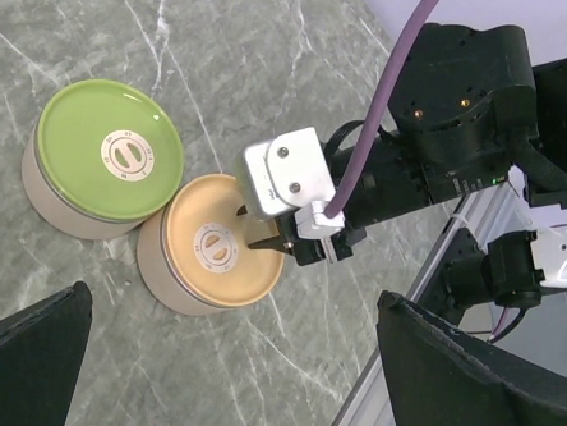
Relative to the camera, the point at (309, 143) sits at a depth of 0.272 meters.
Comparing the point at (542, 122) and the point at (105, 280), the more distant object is the point at (105, 280).
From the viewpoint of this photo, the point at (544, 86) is 0.308 meters away.
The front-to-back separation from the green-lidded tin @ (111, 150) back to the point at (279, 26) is 0.270 meters.
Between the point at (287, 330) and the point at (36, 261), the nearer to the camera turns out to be the point at (36, 261).
